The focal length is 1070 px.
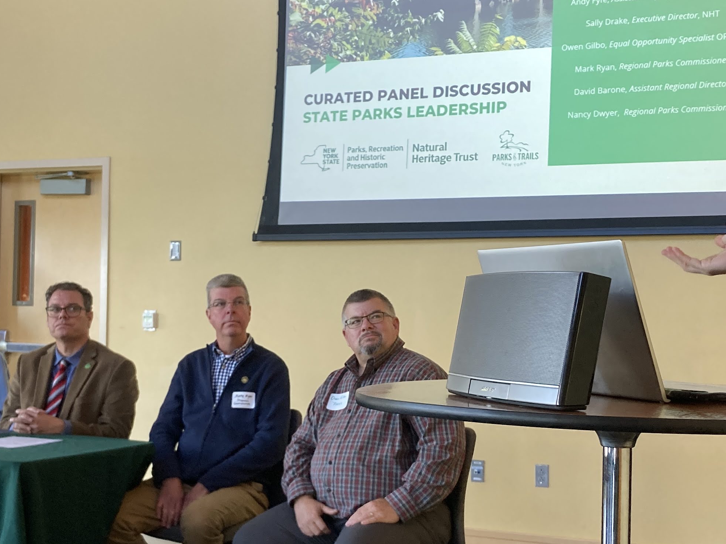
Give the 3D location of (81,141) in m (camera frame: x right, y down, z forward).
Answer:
(-1.56, -0.72, 5.91)

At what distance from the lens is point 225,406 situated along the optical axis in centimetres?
352

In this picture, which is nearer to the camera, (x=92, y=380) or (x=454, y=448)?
(x=454, y=448)

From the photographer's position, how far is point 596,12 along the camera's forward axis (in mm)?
4880

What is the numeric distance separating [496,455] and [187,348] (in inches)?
68.5

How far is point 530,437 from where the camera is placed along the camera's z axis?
493 centimetres

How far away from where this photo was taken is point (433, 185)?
513 centimetres

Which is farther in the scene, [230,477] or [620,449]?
[230,477]

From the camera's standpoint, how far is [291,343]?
540 centimetres

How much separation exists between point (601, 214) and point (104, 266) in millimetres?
2672

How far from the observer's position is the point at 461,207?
16.6 feet

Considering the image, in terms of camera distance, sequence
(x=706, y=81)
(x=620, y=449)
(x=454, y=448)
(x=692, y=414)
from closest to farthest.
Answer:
(x=692, y=414)
(x=620, y=449)
(x=454, y=448)
(x=706, y=81)

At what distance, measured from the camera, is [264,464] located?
3.42m

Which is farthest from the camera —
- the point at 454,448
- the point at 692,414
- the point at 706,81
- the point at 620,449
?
the point at 706,81

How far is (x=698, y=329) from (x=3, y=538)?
3.15 m

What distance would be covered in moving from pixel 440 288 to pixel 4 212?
107 inches

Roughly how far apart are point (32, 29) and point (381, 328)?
12.5 ft

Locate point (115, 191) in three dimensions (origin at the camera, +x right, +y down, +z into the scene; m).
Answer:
(-1.35, -0.44, 5.81)

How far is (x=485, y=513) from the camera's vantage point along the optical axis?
16.5ft

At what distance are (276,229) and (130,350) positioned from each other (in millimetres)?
1095

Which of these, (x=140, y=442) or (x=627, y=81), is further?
(x=627, y=81)

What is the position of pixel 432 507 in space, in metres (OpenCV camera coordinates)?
(0.19, 0.66, 2.94)

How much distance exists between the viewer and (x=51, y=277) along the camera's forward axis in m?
6.10
